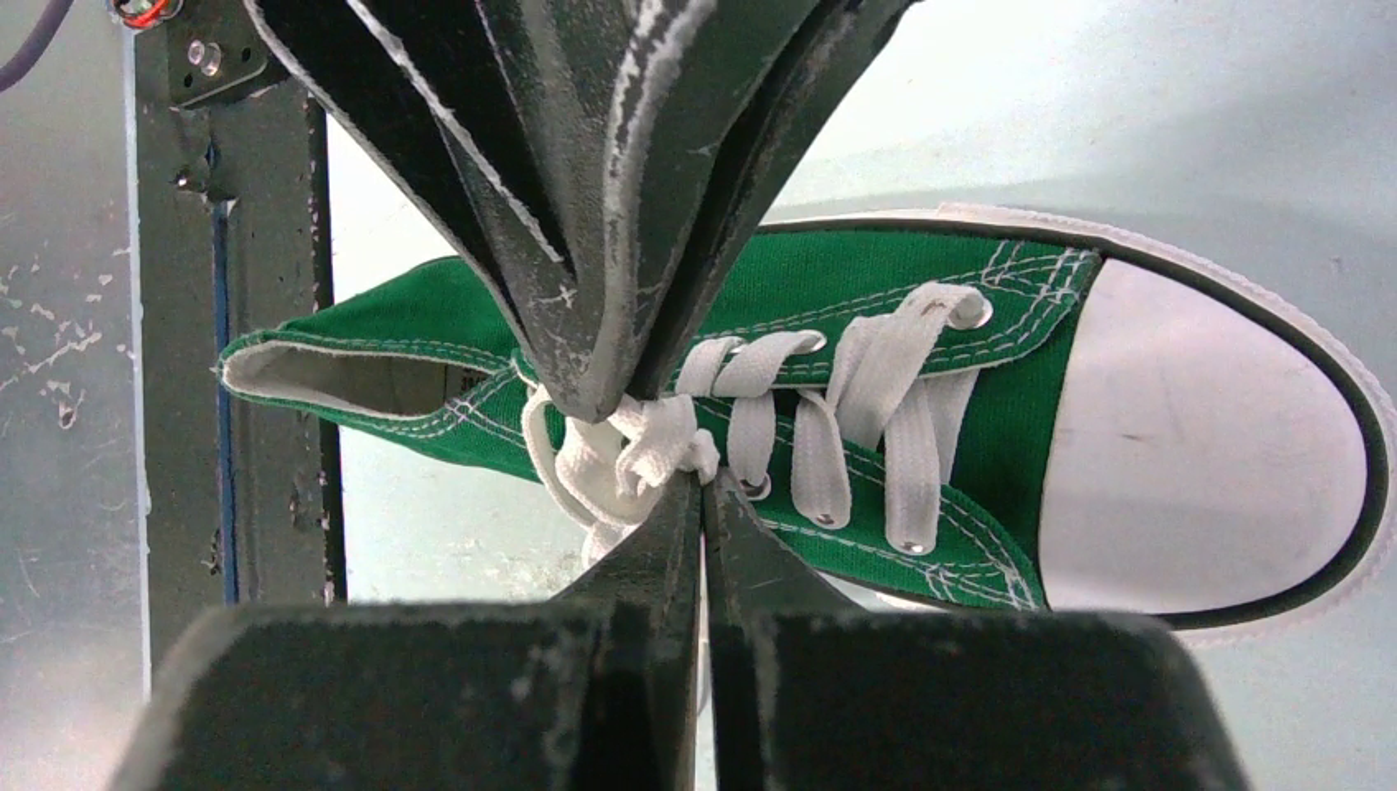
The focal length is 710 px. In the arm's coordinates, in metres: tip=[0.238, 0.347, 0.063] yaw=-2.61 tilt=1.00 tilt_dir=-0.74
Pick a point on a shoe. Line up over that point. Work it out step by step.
Shoe: at (1030, 421)
Spot straight below the gripper: (787, 468)
Offset right in the image: about 0.064 m
Offset up in the image: about 0.011 m
Image right, in the arm's axes = (cos(yaw), sin(yaw)) = (cos(-2.61), sin(-2.61)) = (-0.862, -0.507)
Image up, in the arm's axes = (-sin(yaw), cos(yaw)) = (0.507, -0.862)
Move = offset right * image right + offset up * image up = 0.064 * (-0.862, -0.507) + 0.011 * (0.507, -0.862) = (-0.050, -0.042) m
New position = tip + move = (0.238, 0.347) + (-0.050, -0.042) = (0.188, 0.305) m
Distance to move = sqrt((-0.050)^2 + (-0.042)^2) = 0.065 m
Already lined up (within 0.02 m)? 0.065 >= 0.02, so no
